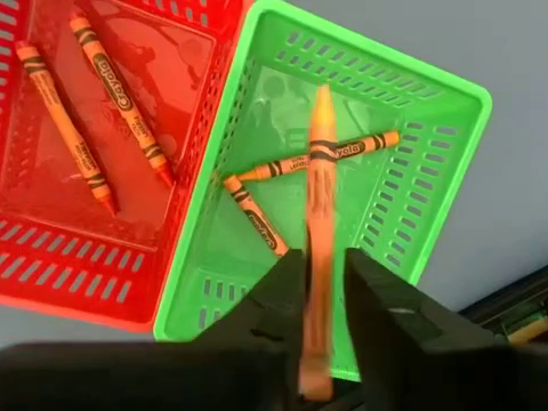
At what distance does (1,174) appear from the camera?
19.7cm

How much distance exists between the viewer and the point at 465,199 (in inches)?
9.05

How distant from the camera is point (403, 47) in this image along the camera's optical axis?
0.202 metres

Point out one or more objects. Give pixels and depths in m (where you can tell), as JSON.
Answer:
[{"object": "orange crayon", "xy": [321, 184]}, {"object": "green tray", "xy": [418, 184], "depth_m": 0.188}]

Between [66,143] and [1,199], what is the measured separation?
46 mm

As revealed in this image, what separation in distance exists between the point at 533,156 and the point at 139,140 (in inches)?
9.31

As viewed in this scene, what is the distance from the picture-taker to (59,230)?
20.7 cm

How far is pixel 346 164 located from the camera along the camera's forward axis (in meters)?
0.215

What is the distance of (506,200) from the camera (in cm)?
23.3

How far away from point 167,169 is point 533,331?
0.869ft

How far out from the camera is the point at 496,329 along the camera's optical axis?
0.244 m

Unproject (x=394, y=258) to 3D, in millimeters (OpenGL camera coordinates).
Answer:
(63, -28, -192)

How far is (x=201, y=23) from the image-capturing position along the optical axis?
180 millimetres

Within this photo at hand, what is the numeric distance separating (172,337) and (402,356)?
131 mm

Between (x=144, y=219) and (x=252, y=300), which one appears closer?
(x=252, y=300)

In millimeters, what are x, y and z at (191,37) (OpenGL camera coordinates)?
(-42, 86, -190)

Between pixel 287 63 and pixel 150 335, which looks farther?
pixel 150 335

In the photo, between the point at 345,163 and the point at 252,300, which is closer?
the point at 252,300
